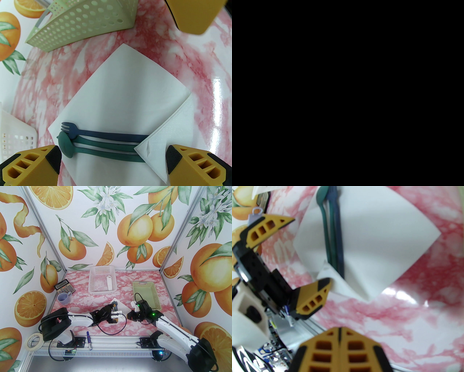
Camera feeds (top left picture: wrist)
### I need the approach-axis distance from the fingertips to the paper napkin located at column 126, row 90.
7.1 cm.

### Looking at the gripper, is the paper napkin located at column 126, row 90 off to its left or its right?
Right.

### What horizontal-and-vertical displacement aligns the gripper with the green basket located at column 81, row 23?
Left by 4.1 cm, up by 10.7 cm.

### Whether the fork located at column 72, row 130 is to the gripper's right.
No.

### how much further forward from the gripper tips to the fork located at column 72, row 130
5.5 cm.

### Is 6 cm more than the distance from the fingertips to the utensils located at column 108, row 144?
Yes.

